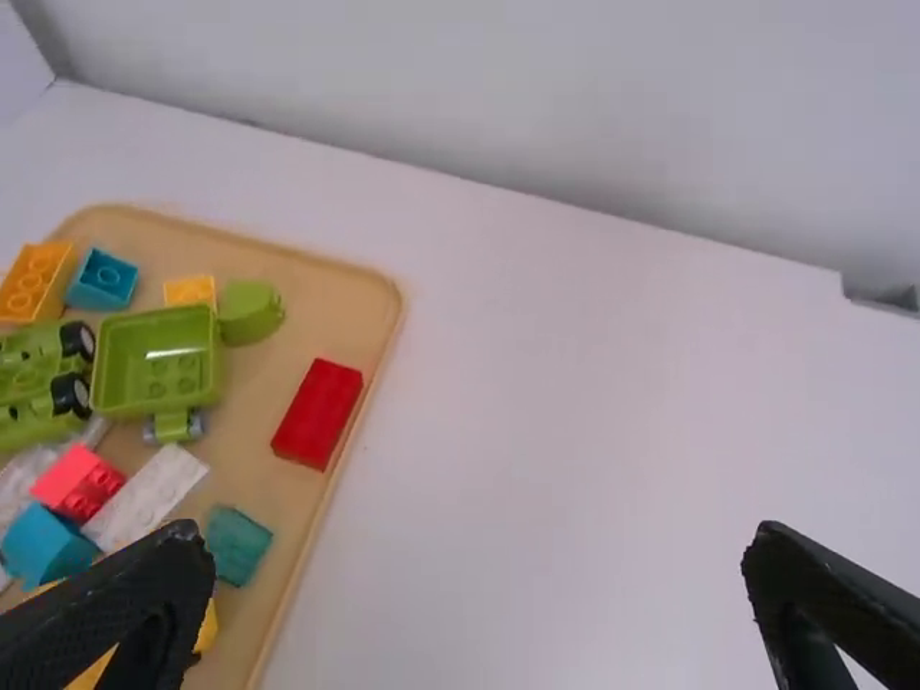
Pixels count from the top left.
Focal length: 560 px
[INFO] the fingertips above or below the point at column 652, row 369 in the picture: Below.
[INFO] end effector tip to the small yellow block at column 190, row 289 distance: 34.7 cm.
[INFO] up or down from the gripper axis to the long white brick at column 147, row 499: Down.
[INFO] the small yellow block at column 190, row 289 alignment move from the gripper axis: Left by 19.0 cm, down by 5.6 cm.
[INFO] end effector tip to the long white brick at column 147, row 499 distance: 28.8 cm.
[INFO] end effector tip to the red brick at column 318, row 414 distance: 25.9 cm.
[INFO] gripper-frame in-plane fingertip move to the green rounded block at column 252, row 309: Left by 14.1 cm, down by 6.2 cm.
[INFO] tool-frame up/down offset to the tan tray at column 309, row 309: Down by 7.7 cm.
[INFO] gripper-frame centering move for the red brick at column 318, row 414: Left by 9.3 cm, down by 11.1 cm.
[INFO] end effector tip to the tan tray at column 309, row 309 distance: 33.1 cm.
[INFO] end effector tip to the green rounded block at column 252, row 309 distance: 30.5 cm.
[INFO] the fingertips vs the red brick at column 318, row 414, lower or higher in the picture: Lower.
